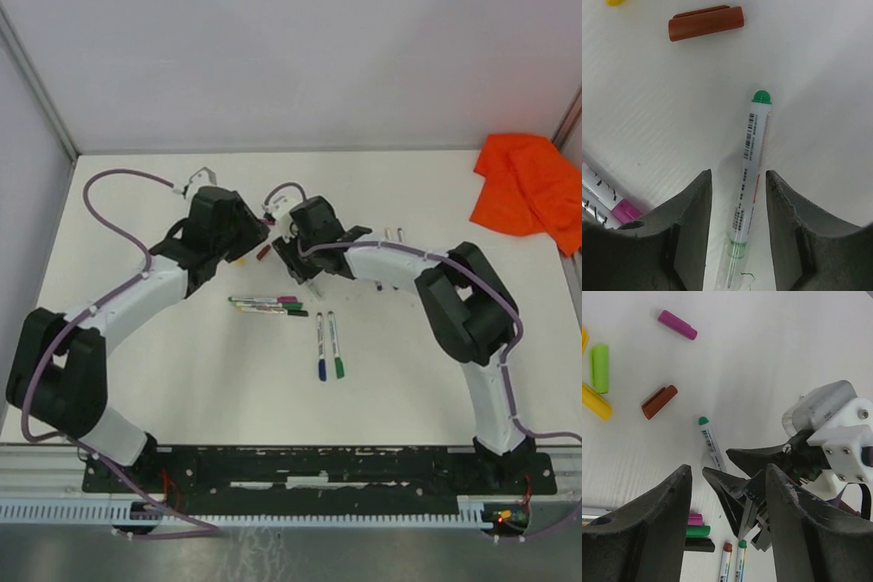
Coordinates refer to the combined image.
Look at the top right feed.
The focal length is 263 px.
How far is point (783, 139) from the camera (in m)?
0.161
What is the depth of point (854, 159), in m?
0.163
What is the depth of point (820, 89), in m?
0.156
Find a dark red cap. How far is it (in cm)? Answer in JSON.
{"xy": [706, 22], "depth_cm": 14.2}
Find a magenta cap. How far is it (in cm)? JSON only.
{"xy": [626, 212], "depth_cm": 15.7}
